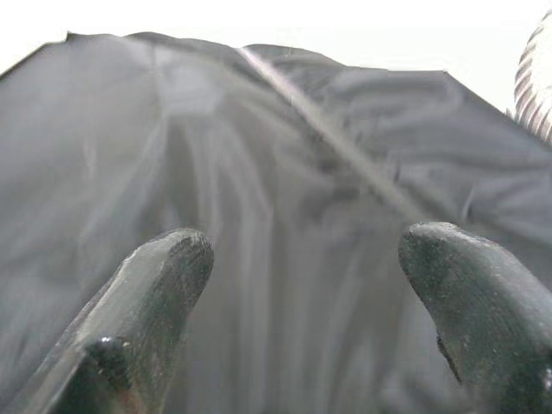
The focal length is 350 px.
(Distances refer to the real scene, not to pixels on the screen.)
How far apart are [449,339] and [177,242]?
6.7 cm

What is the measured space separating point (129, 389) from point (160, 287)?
1.8cm

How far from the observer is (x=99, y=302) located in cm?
6.6

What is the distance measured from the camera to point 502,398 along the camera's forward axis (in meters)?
0.063

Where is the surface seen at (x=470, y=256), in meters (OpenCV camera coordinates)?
(0.042, 0.011, 0.075)

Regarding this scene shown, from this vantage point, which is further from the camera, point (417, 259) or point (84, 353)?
point (417, 259)

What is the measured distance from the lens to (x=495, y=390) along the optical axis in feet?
0.211

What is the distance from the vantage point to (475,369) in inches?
2.74

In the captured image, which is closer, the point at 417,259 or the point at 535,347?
the point at 535,347

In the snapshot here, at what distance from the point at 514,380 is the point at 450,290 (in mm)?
21

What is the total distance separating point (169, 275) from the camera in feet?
0.240

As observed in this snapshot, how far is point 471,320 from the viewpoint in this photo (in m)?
0.070

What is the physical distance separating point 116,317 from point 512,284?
0.072 metres

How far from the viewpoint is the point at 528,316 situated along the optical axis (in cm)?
6.0

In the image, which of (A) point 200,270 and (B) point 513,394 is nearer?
(B) point 513,394

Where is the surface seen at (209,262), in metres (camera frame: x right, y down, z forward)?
(-0.020, 0.016, 0.104)

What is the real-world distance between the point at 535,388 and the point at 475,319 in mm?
15

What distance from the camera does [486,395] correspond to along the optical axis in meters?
0.067

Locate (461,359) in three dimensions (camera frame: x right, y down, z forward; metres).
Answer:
(0.039, 0.032, 0.074)

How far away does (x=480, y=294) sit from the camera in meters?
0.069
